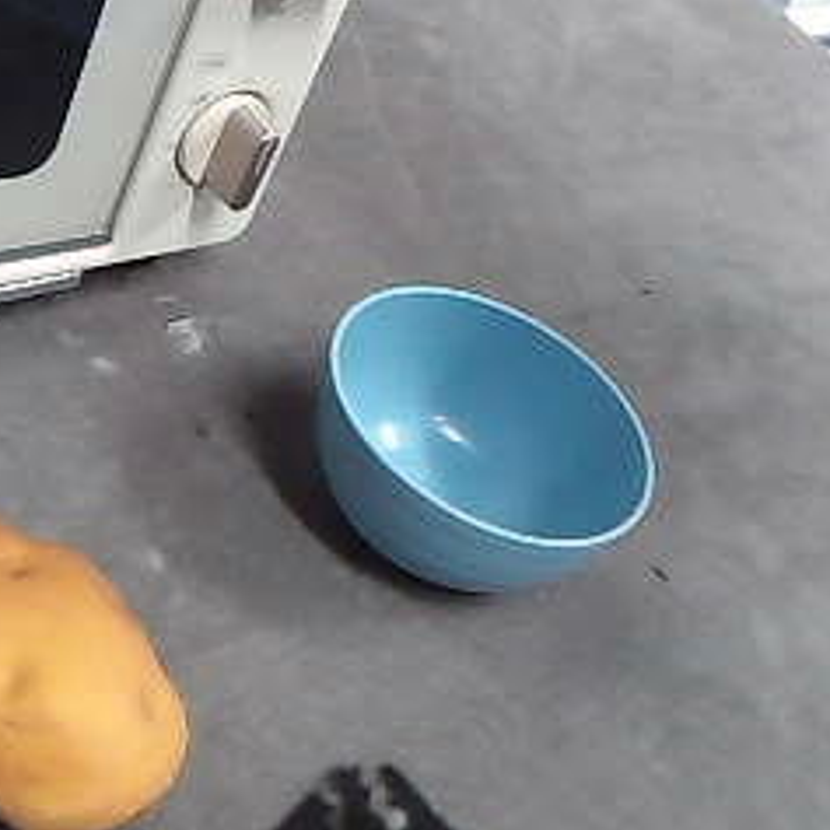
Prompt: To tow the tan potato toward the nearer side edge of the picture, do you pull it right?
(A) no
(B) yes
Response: (A) no

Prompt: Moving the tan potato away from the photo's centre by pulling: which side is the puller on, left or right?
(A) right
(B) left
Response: (B) left

